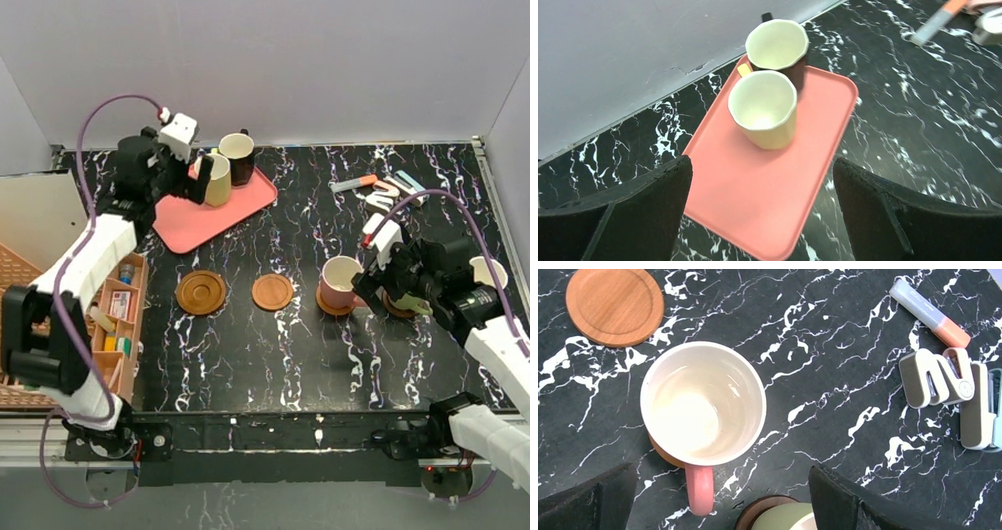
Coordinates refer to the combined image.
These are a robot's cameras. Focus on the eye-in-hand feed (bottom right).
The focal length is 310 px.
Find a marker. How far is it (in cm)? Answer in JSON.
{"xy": [930, 313], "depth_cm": 37.3}
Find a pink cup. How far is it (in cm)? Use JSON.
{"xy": [702, 405], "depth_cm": 29.8}
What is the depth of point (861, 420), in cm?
35.1
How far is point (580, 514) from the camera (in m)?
0.096
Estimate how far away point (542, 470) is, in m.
0.271
